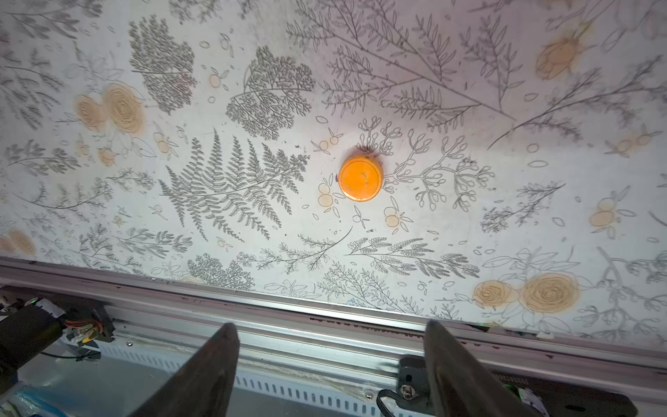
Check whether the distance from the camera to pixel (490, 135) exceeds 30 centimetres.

nope

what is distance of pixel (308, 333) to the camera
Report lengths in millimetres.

277 millimetres

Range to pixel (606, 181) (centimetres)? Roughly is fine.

17 centimetres

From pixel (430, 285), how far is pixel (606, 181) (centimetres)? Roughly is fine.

15 centimetres

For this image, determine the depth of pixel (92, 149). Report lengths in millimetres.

241 millimetres

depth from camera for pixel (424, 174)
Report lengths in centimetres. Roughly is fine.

19 centimetres

